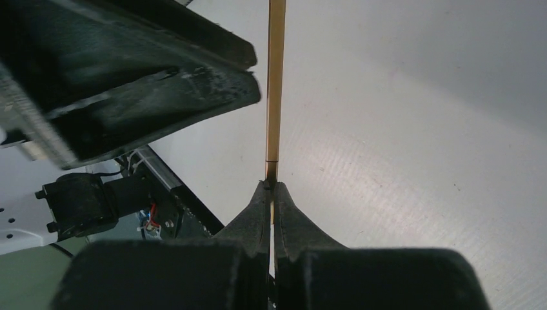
Distance from the spot at (479, 161) to the stick at (275, 77)?

14.7 cm

distance from camera to the spot at (457, 77)?

17.4 cm

Depth estimate for the spot at (195, 161), please.

38.6 cm

Which has the lower depth value, the stick at (275, 77) or the spot at (343, 44)?

the stick at (275, 77)

